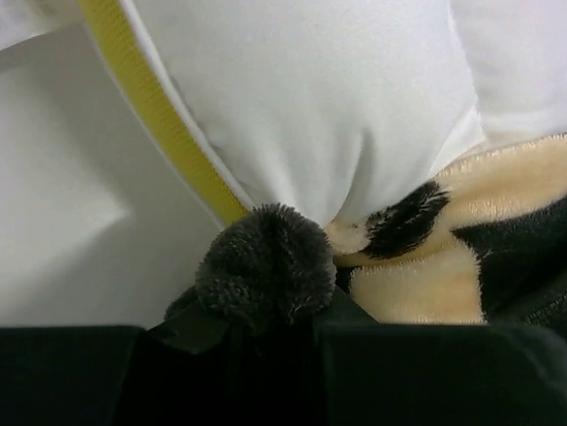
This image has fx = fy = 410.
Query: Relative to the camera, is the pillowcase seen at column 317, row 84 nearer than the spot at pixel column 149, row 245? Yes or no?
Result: Yes.
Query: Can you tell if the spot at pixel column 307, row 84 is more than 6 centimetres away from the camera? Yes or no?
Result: Yes.
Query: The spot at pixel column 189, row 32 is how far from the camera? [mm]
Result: It's about 112 millimetres away.
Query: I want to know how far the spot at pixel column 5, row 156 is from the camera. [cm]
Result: It's 13.5 centimetres away.
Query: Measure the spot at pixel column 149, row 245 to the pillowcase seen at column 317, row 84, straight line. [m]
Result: Around 0.087 metres, point to point.
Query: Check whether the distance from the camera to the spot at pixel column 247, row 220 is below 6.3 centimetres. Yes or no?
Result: No.
